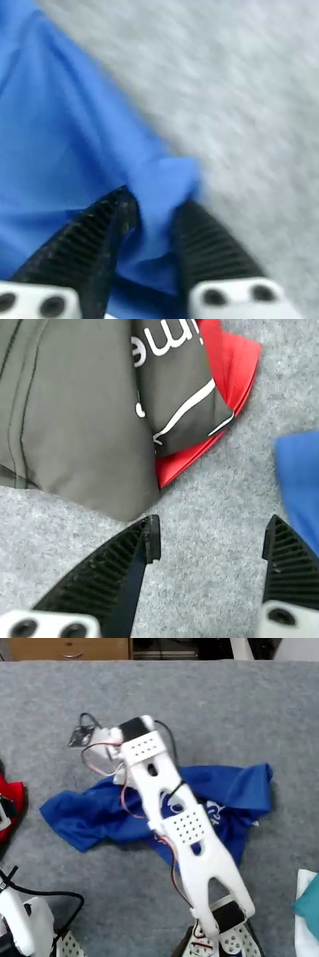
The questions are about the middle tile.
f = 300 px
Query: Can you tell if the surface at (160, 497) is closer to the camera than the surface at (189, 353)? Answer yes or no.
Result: no
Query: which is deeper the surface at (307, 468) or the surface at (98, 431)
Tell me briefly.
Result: The surface at (307, 468) is more distant.
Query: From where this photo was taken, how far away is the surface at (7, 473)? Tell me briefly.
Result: It's roughly 21.1 cm from the lens.
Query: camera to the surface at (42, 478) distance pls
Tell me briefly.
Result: I'd estimate 19.6 cm.
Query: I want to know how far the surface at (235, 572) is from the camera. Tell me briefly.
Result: The camera is 22.2 cm from the surface at (235, 572).
